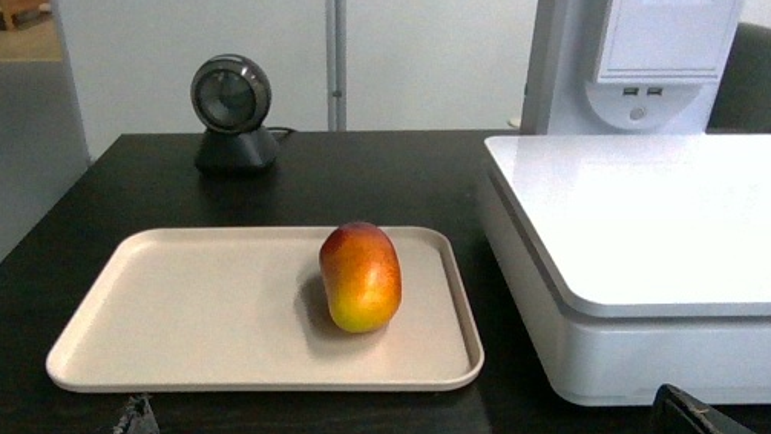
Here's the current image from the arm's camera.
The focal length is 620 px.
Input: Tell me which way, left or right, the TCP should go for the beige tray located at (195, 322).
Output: left
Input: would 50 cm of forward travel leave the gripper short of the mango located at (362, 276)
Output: nope
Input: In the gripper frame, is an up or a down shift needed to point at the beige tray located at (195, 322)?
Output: It's down in the gripper's frame.
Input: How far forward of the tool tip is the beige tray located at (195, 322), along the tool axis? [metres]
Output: 0.316 m ahead.
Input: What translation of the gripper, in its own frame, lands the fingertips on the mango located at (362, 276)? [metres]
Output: It's 0.006 m to the right, 0.160 m down and 0.302 m forward.
